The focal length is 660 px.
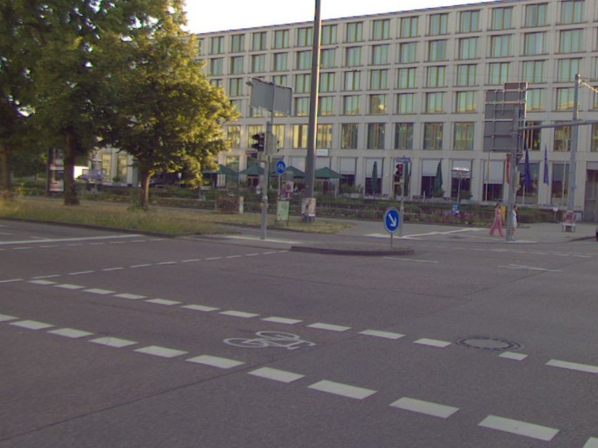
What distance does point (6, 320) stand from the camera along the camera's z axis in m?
7.97

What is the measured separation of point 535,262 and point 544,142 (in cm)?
5582

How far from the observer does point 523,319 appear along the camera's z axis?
8.13 metres

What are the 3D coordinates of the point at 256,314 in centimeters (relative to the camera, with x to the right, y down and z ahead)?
(-51, 108, 830)

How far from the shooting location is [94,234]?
2033 centimetres

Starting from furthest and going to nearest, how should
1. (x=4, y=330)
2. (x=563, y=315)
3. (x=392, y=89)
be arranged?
(x=392, y=89) → (x=563, y=315) → (x=4, y=330)

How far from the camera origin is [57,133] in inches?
1594

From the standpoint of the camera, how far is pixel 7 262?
1352 centimetres

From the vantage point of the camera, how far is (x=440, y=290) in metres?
10.6

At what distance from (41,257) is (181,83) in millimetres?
21185

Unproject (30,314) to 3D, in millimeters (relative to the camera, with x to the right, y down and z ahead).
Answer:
(-3172, 1033, 8287)

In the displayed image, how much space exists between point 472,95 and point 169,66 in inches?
1846

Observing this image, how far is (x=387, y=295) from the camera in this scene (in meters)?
9.94

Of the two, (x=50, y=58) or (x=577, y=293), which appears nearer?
(x=577, y=293)

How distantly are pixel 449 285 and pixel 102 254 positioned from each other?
26.2 ft

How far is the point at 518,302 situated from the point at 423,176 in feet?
220

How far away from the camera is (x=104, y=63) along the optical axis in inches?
1358

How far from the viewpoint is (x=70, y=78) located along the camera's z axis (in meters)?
35.4

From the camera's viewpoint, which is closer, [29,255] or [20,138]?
[29,255]

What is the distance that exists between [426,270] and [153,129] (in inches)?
998

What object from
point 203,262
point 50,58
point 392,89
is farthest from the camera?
point 392,89

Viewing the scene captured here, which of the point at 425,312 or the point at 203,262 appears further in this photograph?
the point at 203,262

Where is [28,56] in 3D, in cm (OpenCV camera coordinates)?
(-1498, -904, 3863)
